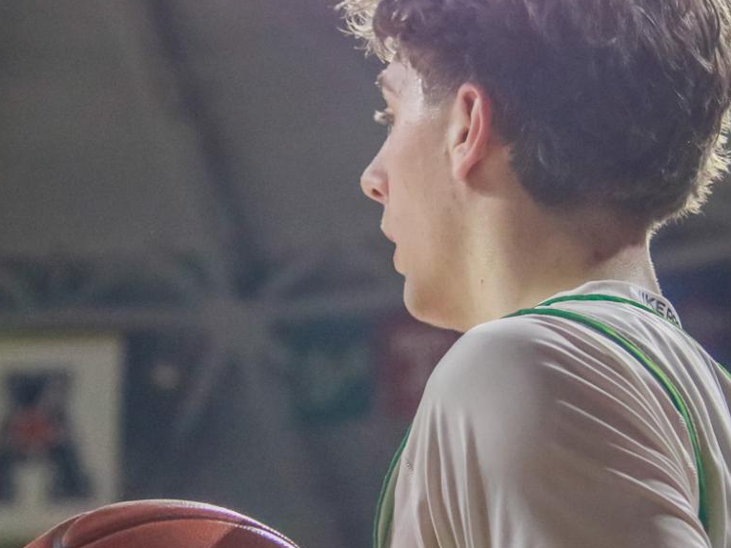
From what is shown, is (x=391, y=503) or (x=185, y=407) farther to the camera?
(x=185, y=407)

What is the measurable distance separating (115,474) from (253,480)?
1483 mm

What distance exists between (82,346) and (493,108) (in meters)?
10.8

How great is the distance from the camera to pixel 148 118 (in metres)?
11.7

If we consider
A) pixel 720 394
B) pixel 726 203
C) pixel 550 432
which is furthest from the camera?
pixel 726 203

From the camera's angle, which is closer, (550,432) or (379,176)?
(550,432)

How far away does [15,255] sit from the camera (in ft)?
41.4

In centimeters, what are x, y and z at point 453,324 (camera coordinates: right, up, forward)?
(8, -5, 188)

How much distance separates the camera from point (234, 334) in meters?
12.2

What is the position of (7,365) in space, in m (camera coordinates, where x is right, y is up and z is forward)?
(-2.18, -0.56, 12.37)

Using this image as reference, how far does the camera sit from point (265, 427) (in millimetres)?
12872

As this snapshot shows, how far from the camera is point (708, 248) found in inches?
432

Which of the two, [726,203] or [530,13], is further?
[726,203]

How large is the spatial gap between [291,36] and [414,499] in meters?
9.72

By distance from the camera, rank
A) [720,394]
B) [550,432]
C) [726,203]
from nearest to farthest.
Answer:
[550,432], [720,394], [726,203]

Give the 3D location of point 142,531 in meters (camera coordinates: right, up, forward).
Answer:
(-0.21, -0.25, 1.93)

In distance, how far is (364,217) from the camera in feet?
39.2

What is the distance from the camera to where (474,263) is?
71.4 inches

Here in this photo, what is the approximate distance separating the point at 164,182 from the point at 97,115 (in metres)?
0.60

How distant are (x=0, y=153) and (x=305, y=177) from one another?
1.82 meters

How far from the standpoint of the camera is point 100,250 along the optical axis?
1247cm

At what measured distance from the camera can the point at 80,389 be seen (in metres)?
12.3

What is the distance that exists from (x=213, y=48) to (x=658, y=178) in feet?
31.8
